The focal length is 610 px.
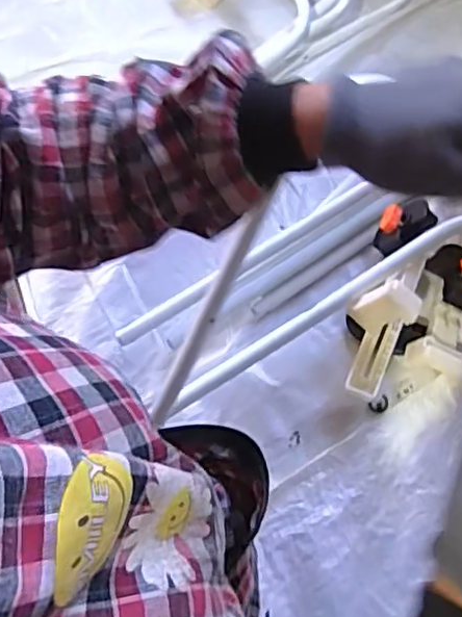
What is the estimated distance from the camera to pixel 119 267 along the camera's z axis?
654mm

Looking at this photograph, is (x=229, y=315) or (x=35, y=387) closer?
(x=35, y=387)

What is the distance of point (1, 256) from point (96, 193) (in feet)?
0.201

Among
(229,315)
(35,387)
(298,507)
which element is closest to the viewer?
(35,387)

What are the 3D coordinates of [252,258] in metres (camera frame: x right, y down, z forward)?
(0.023, -0.053, 0.631)

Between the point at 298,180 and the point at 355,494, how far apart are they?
13.62 inches

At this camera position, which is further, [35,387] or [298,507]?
[298,507]

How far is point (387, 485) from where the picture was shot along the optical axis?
1.929 ft

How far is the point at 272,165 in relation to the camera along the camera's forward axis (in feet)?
1.094

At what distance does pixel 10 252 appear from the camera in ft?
1.099

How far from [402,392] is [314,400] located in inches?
3.55

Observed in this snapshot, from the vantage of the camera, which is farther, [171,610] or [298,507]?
[298,507]

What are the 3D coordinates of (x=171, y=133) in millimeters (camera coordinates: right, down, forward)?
(-30, -89, 308)

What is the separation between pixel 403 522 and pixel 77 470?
47.3 cm

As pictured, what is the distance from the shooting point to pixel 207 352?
25.40 inches

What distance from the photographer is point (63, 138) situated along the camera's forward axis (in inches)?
12.45

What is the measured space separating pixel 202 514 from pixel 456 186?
0.593ft

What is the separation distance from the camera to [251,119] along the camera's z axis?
31.5 centimetres

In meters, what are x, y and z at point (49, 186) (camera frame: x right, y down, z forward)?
(-0.090, -0.063, 0.317)

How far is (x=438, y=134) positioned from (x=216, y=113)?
104 mm

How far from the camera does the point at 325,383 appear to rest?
24.30 inches

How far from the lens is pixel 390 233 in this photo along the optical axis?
598 millimetres

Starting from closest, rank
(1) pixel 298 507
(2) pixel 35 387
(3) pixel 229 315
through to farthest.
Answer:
(2) pixel 35 387 → (1) pixel 298 507 → (3) pixel 229 315
